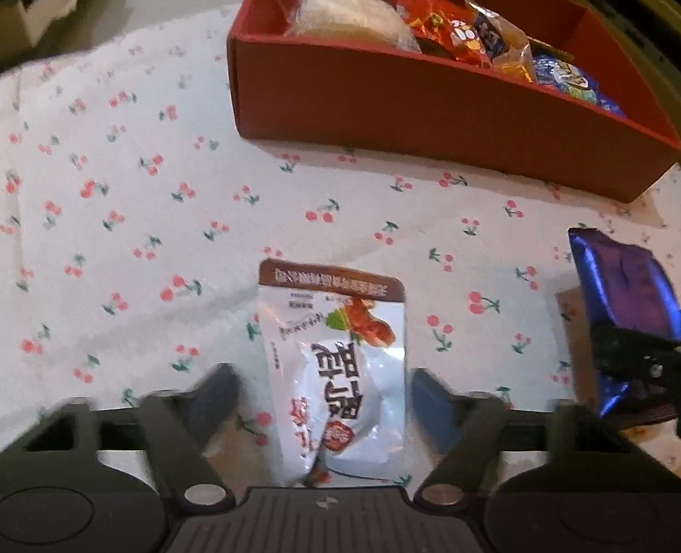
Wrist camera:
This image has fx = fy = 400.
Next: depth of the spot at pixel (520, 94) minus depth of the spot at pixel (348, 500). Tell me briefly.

Looks like 4.5 inches.

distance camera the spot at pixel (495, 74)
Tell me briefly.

The depth is 6.6 inches.

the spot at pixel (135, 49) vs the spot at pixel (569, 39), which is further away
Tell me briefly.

My answer is the spot at pixel (569, 39).

